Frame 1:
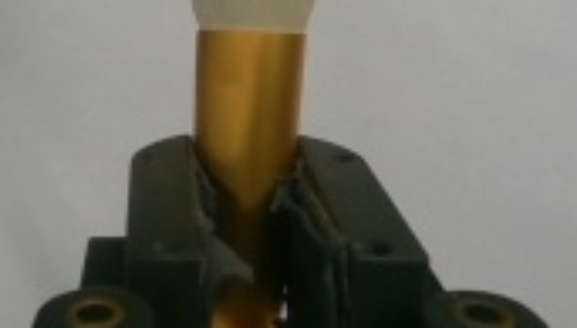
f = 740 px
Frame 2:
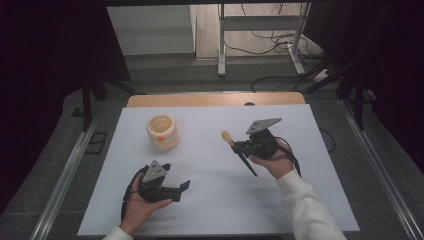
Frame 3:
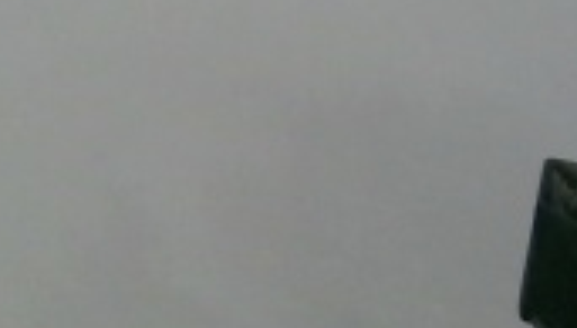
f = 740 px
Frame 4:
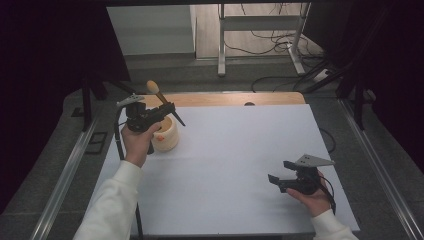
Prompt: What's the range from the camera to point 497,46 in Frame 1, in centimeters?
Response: 28.1

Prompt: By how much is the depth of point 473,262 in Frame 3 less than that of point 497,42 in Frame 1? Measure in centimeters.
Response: 11.7

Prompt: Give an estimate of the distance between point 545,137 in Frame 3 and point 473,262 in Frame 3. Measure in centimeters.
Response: 4.0

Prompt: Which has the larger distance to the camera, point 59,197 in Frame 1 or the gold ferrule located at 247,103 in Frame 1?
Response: point 59,197 in Frame 1

